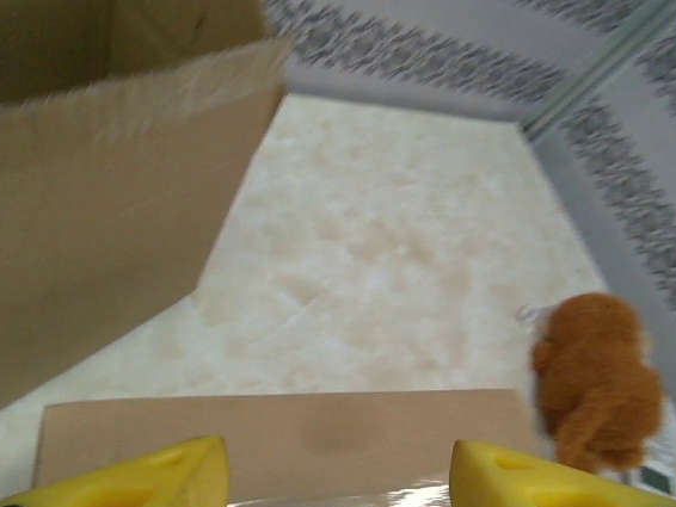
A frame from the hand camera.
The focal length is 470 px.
Measure longest side of the brown plush toy. [m] Reply in plain English.
Answer: In the real world, the longest dimension of the brown plush toy is about 0.185 m.
Is the brown plush toy more than 0.3 m in width?
Answer: nope
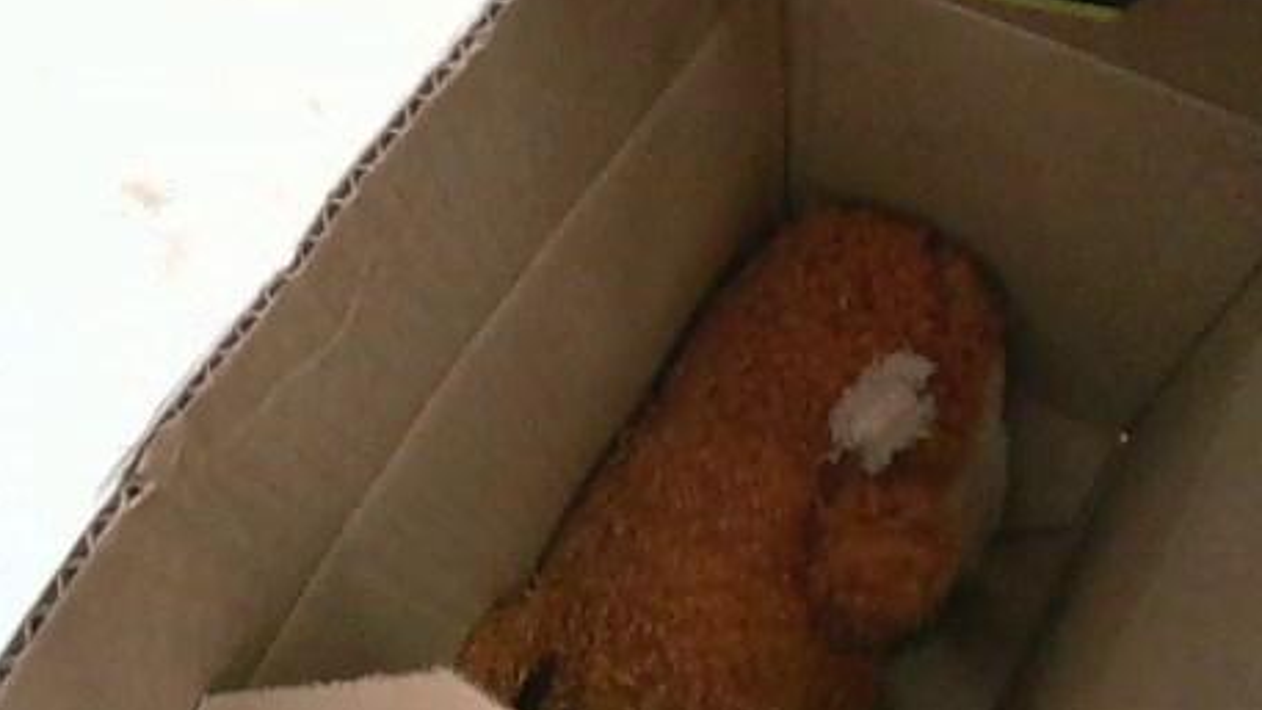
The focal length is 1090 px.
Is the white tuft more than 0.043 m in width?
Answer: nope
